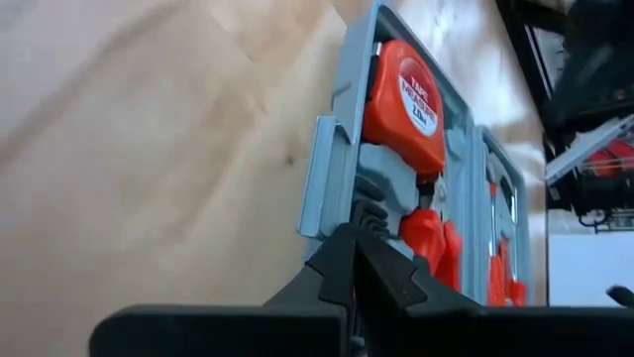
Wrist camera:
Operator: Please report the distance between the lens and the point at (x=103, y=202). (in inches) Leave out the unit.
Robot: 3.2
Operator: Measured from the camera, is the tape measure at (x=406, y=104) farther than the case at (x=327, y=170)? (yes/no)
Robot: yes
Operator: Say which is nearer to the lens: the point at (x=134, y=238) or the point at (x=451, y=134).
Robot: point at (x=134, y=238)
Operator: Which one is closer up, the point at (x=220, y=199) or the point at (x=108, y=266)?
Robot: point at (x=108, y=266)
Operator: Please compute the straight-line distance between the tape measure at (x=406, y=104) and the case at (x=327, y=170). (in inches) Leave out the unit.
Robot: 2.4
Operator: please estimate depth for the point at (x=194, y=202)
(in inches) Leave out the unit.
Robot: 3.9
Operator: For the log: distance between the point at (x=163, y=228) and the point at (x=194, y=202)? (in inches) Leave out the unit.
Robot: 0.5
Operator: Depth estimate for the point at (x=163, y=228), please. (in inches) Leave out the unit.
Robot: 3.6
